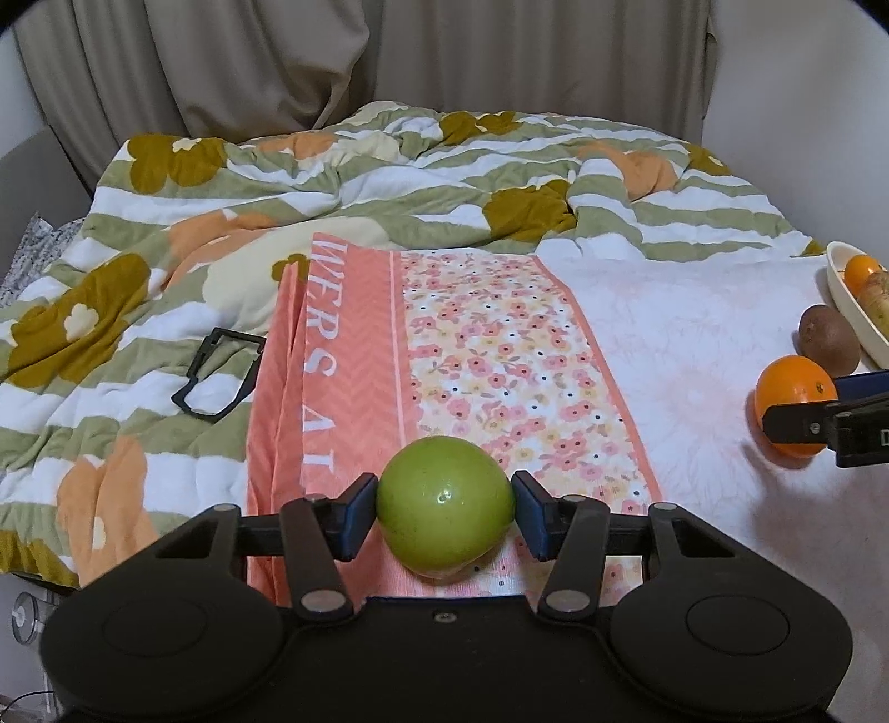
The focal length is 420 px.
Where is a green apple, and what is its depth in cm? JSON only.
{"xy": [445, 518], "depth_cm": 12.6}
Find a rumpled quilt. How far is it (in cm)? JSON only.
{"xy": [345, 184], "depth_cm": 71.0}
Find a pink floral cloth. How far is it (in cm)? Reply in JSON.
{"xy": [500, 356], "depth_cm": 22.8}
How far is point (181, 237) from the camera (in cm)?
59.2
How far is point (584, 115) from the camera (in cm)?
114.7
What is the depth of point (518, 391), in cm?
21.4
